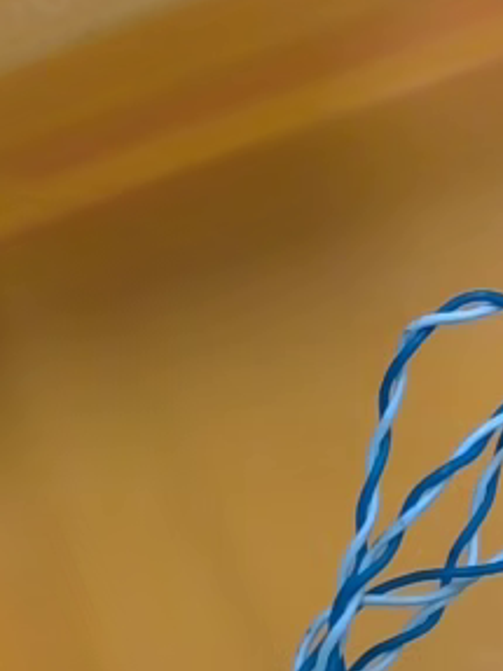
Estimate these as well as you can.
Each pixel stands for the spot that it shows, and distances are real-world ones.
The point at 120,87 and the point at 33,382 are 2.8 in apart.
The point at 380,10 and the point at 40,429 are 4.1 in apart.
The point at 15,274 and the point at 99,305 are 0.7 in apart.
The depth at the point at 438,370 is 7.3 in.
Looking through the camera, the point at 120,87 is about 5.9 in away.
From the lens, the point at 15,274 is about 7.8 in away.
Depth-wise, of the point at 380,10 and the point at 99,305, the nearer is the point at 380,10.
